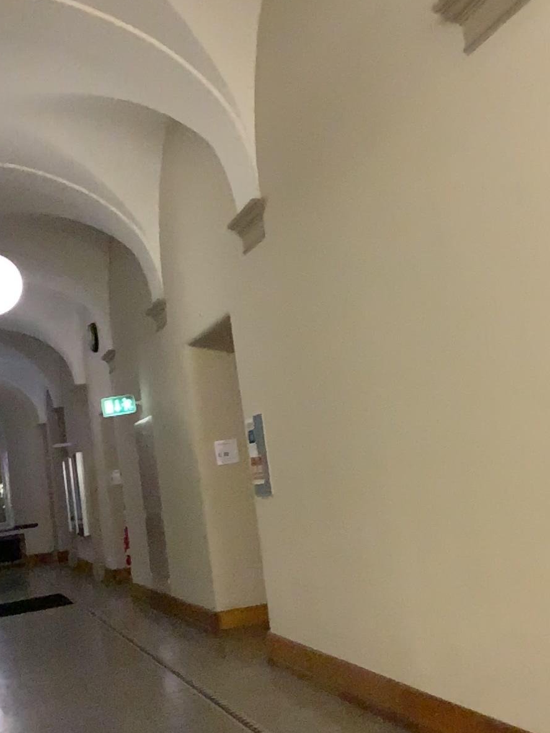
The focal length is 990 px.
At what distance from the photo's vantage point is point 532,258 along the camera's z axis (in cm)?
371

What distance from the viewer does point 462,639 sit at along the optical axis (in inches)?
178

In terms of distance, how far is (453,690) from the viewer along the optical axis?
464cm

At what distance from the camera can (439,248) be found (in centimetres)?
440
